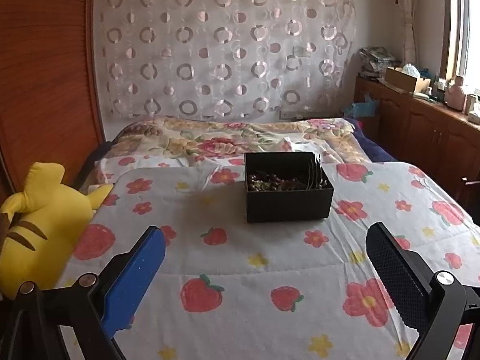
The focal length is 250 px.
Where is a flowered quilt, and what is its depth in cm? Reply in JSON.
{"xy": [234, 136], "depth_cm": 136.2}
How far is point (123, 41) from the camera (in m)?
1.71
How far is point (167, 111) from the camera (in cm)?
208.3
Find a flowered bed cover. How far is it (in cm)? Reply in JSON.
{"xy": [250, 270], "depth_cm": 28.5}
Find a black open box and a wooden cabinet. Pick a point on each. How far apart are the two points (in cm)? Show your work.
Black open box: pixel (288, 201), depth ~ 35.0 cm
Wooden cabinet: pixel (449, 132), depth ~ 123.7 cm
Gap across the image ~ 112.4 cm
Depth gap = 123.7 - 35.0 = 88.7 cm
Straight-line distance = sqrt(gap across the image**2 + depth gap**2) = sqrt(112.4**2 + 88.7**2) = 143.2 cm
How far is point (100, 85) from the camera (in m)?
1.83
